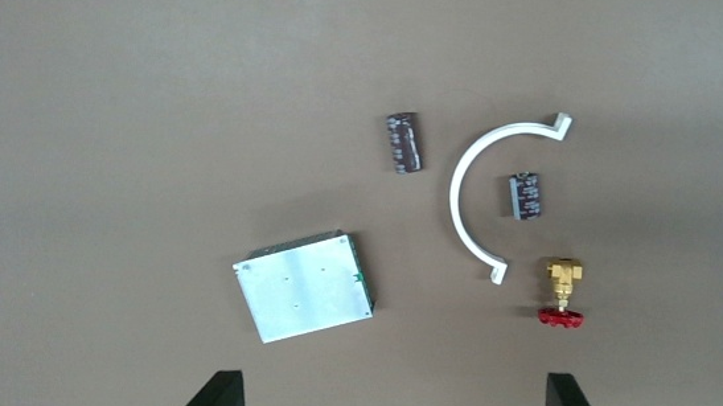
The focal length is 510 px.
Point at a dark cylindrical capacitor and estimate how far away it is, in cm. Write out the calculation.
Position in the image: (403, 135)
Endpoints: (400, 112), (407, 172)
Span in pixels = √((407 − 400)² + (172 − 112)²) = 60 px
Real span ≈ 6.2 cm
Distance = focal length × real span ÷ span in pixels = 510 × 6.2 ÷ 60 = 52.7 cm
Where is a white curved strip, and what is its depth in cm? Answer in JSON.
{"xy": [557, 132], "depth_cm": 53.5}
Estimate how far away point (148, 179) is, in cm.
56.8
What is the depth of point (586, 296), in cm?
60.5
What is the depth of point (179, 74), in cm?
54.1
